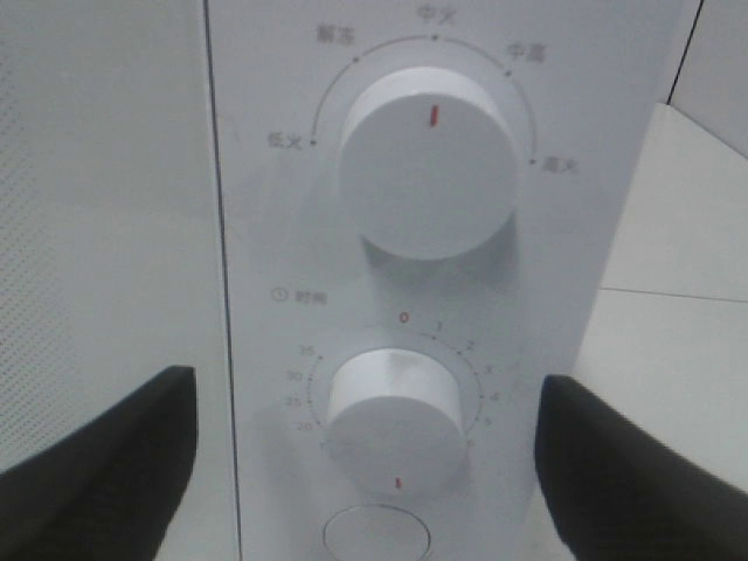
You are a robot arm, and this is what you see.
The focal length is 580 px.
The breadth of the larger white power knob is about 35 millimetres.
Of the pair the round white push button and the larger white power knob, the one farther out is the round white push button.
